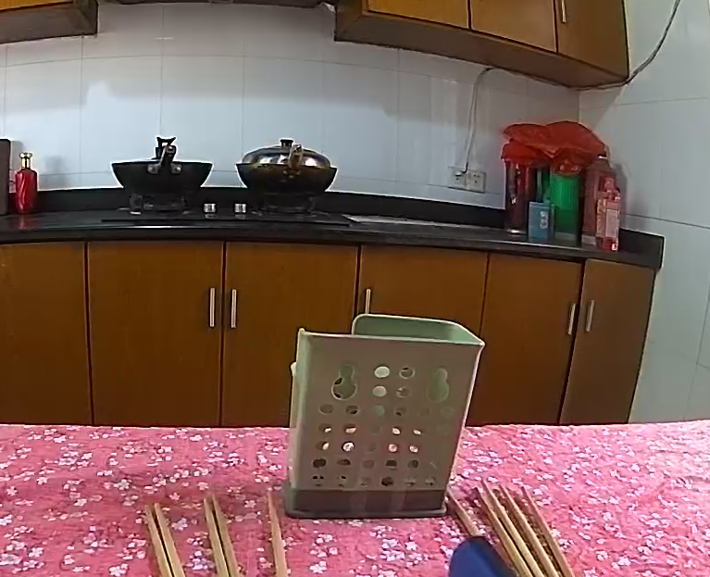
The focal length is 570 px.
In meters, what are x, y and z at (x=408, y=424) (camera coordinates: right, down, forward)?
(0.040, 0.095, 0.400)

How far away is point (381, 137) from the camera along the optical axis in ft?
7.089

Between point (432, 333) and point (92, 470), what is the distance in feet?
0.972

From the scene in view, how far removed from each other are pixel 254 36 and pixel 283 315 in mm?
1108

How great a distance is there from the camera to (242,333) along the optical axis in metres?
1.557

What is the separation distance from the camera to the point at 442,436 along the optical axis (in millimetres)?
409

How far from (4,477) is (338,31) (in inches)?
78.65

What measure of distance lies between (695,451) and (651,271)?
4.885 ft

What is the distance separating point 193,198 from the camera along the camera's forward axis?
174.0cm

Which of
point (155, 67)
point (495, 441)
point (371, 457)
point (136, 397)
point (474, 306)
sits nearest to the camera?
point (371, 457)

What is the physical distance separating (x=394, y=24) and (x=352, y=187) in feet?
2.131

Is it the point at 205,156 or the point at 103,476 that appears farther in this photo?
the point at 205,156

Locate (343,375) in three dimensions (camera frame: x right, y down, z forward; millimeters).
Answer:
(-7, 58, 380)

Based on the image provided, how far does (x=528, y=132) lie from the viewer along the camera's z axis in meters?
2.191

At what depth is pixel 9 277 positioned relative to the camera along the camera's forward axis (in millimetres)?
1346

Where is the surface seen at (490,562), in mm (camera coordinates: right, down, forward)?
(29, 52, 102)

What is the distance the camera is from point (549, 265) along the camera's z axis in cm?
178.3

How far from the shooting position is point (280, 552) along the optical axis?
0.339m

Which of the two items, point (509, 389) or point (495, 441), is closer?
point (495, 441)

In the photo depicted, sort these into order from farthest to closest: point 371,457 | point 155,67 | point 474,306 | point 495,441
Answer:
point 155,67
point 474,306
point 495,441
point 371,457

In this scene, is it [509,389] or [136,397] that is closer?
[136,397]

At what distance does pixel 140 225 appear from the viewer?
144.2cm

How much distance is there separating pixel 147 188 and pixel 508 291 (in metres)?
1.147
